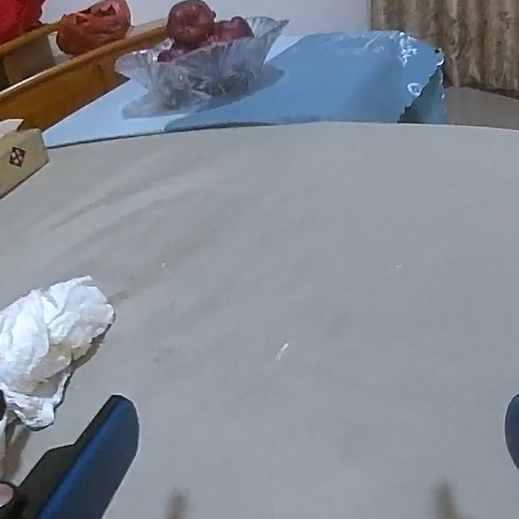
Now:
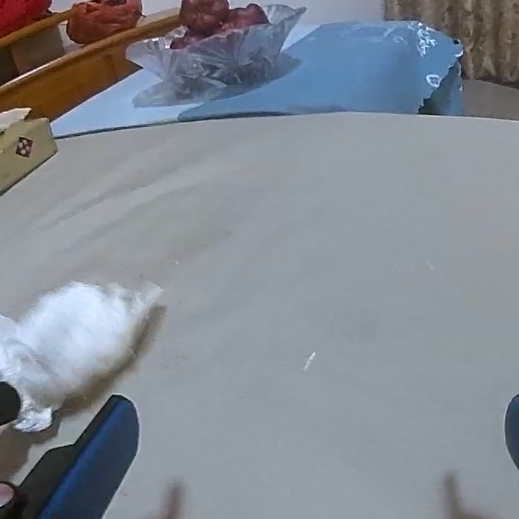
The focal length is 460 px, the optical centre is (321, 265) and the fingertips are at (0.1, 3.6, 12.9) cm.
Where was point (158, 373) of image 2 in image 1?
[150, 368]
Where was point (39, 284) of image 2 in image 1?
[36, 286]
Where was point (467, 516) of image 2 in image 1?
out of view
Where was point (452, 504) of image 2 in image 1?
[445, 509]
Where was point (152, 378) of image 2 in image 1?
[145, 372]
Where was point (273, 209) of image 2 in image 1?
[255, 215]
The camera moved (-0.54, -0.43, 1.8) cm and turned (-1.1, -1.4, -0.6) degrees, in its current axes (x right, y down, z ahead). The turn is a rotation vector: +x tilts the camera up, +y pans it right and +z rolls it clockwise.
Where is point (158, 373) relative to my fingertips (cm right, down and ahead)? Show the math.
Match in image 1: (150, 368)
Lens distortion: large, but it has little effect on this depth
With the camera's turn undone = (150, 368) rotated by (1.1, 1.4, 0.6) degrees = (162, 356)
Parallax in y = 356 - 373 = -17 px
Pixels from centre = 356 - 265 = 91 px
Depth = (focal length * move down - pixels from centre * move ahead) / parallax = (460 * (-0.43) - 91 * 1.8) / (-17) = (-197.8 - 163.8) / (-17) = -361.6 / (-17) = 21.3 cm
Right of the camera ≈ -8.1 cm
Down from the camera ≈ 5.4 cm
Offset = (right, down, depth) - fingertips = (-8.1, 5.4, 21.3) - (0.1, 3.6, 12.9) = (-8.2, 1.8, 8.4) cm
Between the fingers? no
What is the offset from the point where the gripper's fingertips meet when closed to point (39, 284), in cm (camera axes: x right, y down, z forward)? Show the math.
Match in image 1: (36, 286)
Lens distortion: too large to triangulate
Estimated depth ≈ 29.0 cm
Right of the camera ≈ -20.6 cm
Down from the camera ≈ 1.4 cm
Offset = (right, down, depth) - fingertips = (-20.6, 1.4, 29.0) - (0.1, 3.6, 12.9) = (-20.7, -2.2, 16.1) cm
Between the fingers? no
